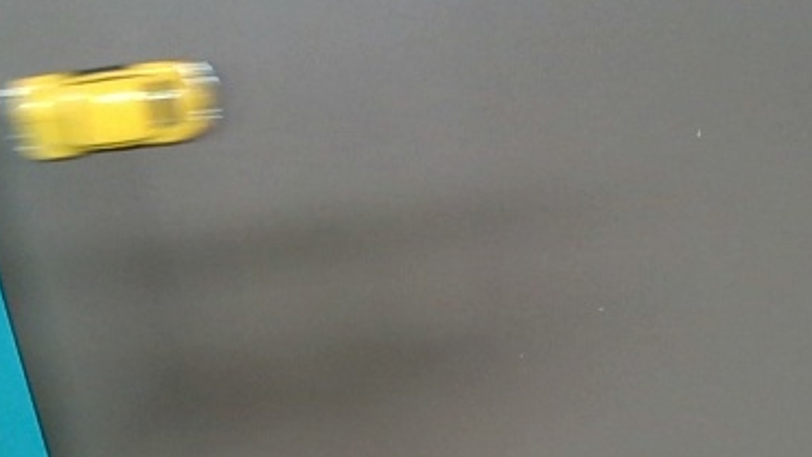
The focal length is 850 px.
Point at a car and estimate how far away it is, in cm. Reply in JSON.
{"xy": [110, 110], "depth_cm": 49.7}
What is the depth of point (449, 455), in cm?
57.3
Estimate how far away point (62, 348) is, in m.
0.543
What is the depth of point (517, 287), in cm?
53.6
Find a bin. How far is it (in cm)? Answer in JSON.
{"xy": [5, 394], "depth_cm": 49.6}
